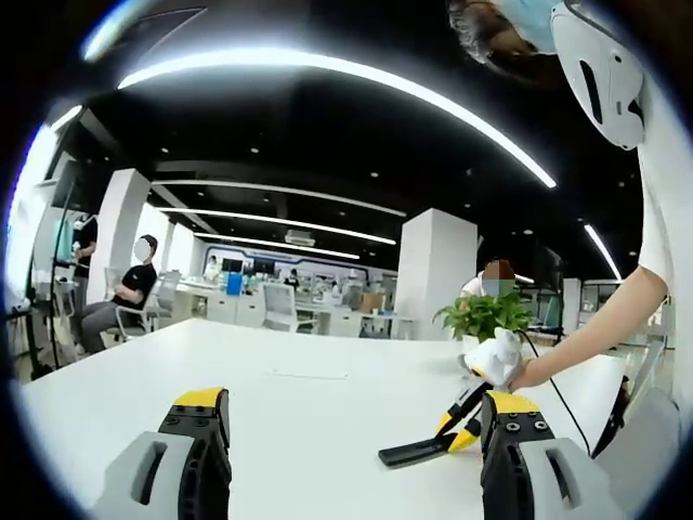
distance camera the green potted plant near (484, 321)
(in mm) Roughly 692 millimetres.
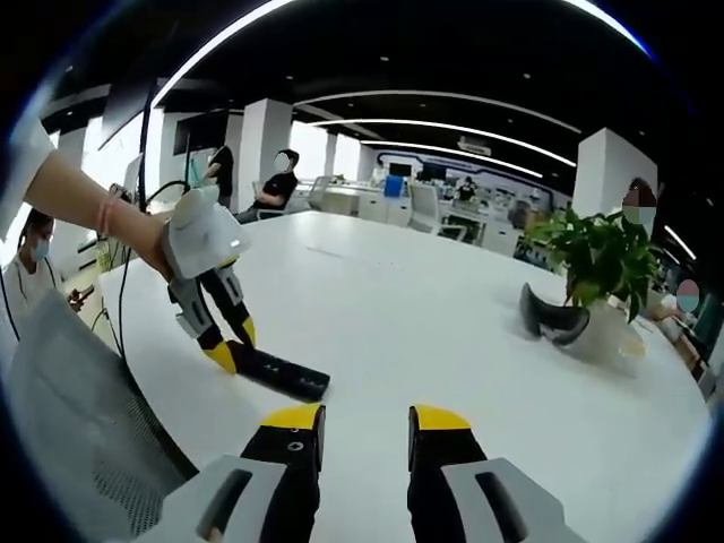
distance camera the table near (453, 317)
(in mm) Roughly 421 millimetres.
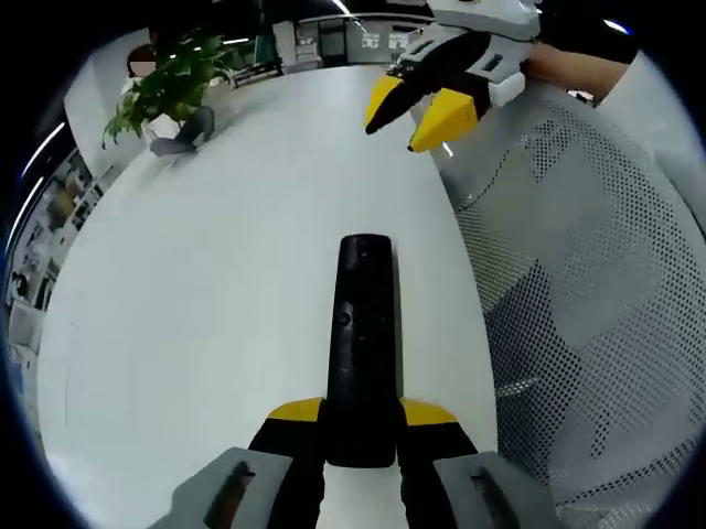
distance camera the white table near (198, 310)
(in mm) Roughly 153 millimetres.
